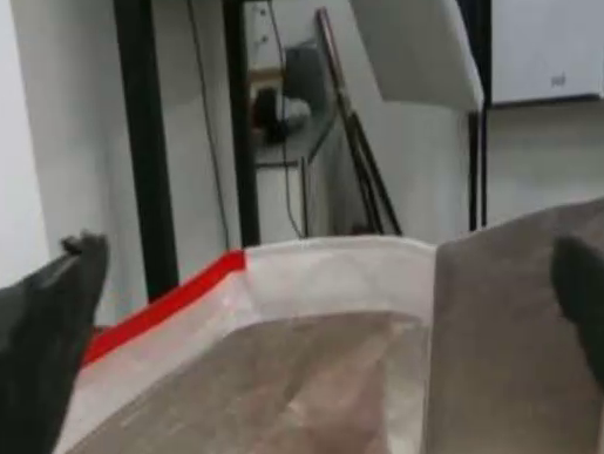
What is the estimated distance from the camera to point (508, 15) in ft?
7.886

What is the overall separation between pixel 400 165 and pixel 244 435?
2.565 metres

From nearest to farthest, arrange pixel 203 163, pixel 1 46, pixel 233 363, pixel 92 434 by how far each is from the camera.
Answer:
pixel 92 434 < pixel 233 363 < pixel 1 46 < pixel 203 163

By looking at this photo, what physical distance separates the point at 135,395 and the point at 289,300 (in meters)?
0.077

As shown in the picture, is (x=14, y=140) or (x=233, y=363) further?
(x=14, y=140)

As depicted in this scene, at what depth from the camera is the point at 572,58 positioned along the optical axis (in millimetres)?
2363

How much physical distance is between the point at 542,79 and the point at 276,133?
116.9cm

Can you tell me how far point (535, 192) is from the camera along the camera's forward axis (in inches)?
104.93

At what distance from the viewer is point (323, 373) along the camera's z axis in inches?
11.39

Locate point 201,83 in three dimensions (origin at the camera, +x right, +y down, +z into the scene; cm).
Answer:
(-20.9, -22.1, 118.2)

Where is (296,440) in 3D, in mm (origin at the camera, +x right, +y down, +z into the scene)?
(-3, 86, 301)

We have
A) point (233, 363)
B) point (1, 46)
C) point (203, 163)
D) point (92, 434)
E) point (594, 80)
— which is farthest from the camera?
point (594, 80)

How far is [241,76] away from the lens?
50.89 inches

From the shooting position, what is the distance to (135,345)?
23.3 cm

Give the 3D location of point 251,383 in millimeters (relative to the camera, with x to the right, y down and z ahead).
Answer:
(-25, 57, 276)

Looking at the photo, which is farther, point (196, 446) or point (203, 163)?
point (203, 163)

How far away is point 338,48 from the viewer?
109.81 inches

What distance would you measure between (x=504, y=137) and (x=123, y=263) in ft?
7.014

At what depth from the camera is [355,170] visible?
9.221 feet

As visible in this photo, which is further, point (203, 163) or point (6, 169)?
point (203, 163)

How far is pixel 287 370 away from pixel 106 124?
26.28 inches

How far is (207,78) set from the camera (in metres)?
1.212

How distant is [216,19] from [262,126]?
0.805 m
